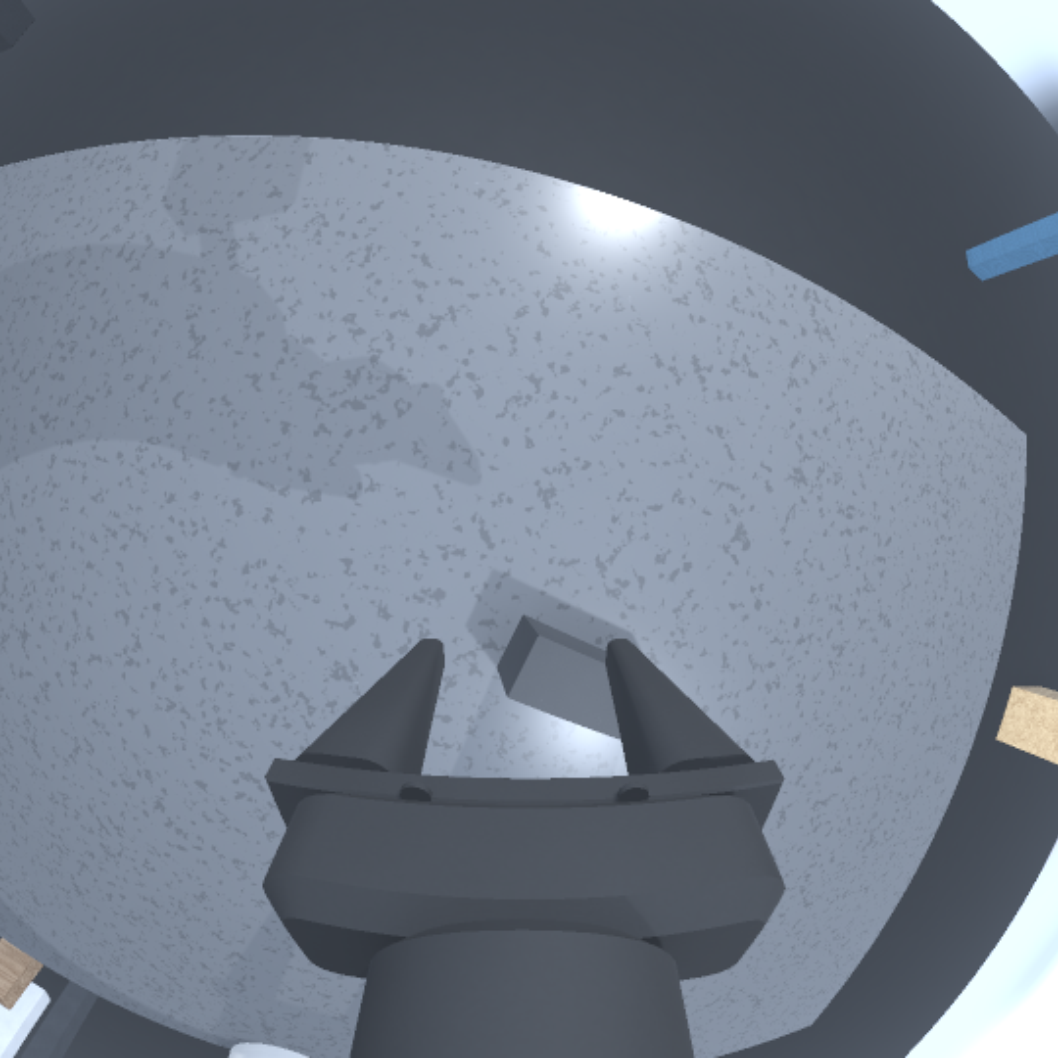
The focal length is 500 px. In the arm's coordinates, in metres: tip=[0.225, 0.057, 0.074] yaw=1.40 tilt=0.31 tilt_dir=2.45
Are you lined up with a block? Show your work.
Block: at (559, 676)
Going straight down, the gripper lands at: (492, 597)
Gap right in the image ≈ 0.022 m
Gap up in the image ≈ -0.025 m
Image right, in the arm's axes = (cos(yaw), sin(yaw)) = (cos(1.40), sin(1.40)) = (0.170, 0.985)
Image up, in the arm's axes = (-sin(yaw), cos(yaw)) = (-0.985, 0.170)
Move = gap right × image right + gap up × image up = 0.022 × (0.170, 0.985) + (-0.025) × (-0.985, 0.170) = (0.028, 0.017) m
New position = tip + move = (0.225, 0.057) + (0.028, 0.017) = (0.253, 0.074) m
Length of the move = √(0.028² + 0.017²) = 0.033 m
Lined up (within 0.02 m)? 0.033 ≥ 0.02, so no
